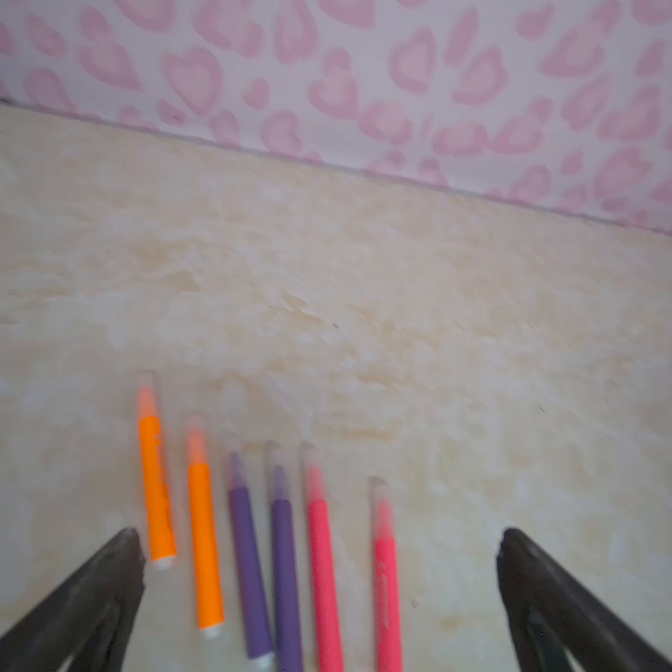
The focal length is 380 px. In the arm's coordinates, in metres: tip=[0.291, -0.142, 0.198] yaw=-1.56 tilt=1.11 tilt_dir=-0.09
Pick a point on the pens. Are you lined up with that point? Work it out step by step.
Pens: pixel (248, 559)
Where the gripper would land if it went straight down: (260, 594)
Error right in the picture ≈ -0.010 m
Error up in the picture ≈ 0.018 m
Picture right, in the arm's axes = (cos(yaw), sin(yaw)) = (cos(-1.56), sin(-1.56)) = (0.011, -1.000)
Picture up, in the arm's axes = (-sin(yaw), cos(yaw)) = (1.000, 0.011)
Move = error right × picture right + error up × picture up = -0.010 × (0.011, -1.000) + 0.018 × (1.000, 0.011) = (0.018, 0.010) m
Target = tip + move = (0.291, -0.142) + (0.018, 0.010) = (0.309, -0.132) m
Distance to move = √(0.018² + 0.010²) = 0.021 m
Lined up (within 0.02 m)? 0.021 ≥ 0.02, so no
